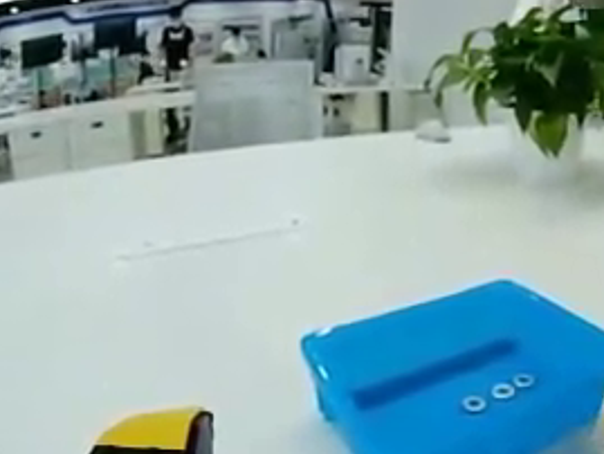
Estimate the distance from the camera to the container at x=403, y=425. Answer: Around 0.274 m
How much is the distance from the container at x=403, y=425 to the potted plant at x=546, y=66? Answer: Around 0.583 m
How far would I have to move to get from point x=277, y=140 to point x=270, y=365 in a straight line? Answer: Around 1.427 m
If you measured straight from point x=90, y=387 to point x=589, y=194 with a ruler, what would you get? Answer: Around 0.738 m
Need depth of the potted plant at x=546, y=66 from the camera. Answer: Around 0.610 m
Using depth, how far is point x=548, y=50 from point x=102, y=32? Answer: Around 5.352 m
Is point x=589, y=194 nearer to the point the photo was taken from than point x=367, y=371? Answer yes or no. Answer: No
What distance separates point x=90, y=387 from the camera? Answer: Around 0.334 m
